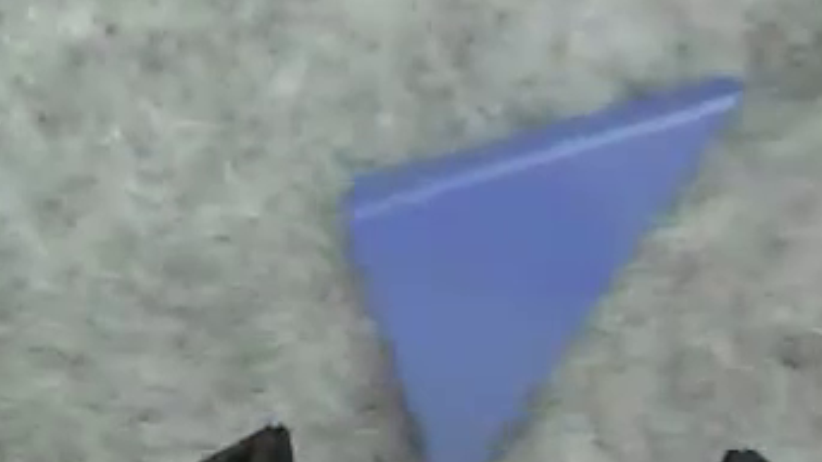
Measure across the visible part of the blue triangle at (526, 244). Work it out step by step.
Physical size ≈ 3.2 cm
Edges: (407, 163), (599, 294)
Size in the image = √((599 - 407)² + (294 - 163)²) = 232 px
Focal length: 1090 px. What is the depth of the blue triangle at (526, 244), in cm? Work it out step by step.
Depth = focal length · physical size / size in the image = 1090 · 3.2 / 232 = 15.0 cm
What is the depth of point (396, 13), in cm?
13.0
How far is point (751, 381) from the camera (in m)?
0.161
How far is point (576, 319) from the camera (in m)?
0.147
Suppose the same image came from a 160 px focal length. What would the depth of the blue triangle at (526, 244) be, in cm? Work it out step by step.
Depth = focal length · physical size / size in the image = 160 · 3.2 / 232 = 2.2 cm
